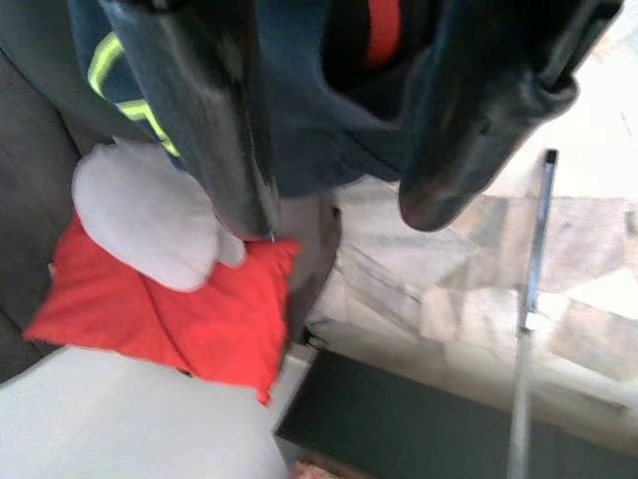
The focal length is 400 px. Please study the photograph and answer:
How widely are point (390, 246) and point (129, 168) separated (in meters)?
0.815

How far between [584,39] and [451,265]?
1.187m

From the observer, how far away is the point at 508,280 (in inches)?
44.99

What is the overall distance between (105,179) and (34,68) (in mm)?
379

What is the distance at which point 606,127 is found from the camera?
0.794 meters

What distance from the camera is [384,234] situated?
1.215m

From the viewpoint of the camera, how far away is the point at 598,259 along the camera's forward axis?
3.248 feet

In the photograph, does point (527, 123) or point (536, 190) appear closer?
point (527, 123)

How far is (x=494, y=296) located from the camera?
3.949ft

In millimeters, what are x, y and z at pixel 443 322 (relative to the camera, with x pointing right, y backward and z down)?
(425, -1374, 268)

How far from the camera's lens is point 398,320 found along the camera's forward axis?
1.463m

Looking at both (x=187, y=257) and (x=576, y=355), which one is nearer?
(x=187, y=257)

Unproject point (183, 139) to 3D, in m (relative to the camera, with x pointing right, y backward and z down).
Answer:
(-0.022, -0.063, -0.017)

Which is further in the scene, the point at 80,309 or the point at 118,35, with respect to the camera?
the point at 80,309

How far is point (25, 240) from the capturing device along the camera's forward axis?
2.755 feet

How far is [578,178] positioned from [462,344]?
0.736 metres

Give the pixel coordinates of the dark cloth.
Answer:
[329,111]

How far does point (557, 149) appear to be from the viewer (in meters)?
0.858
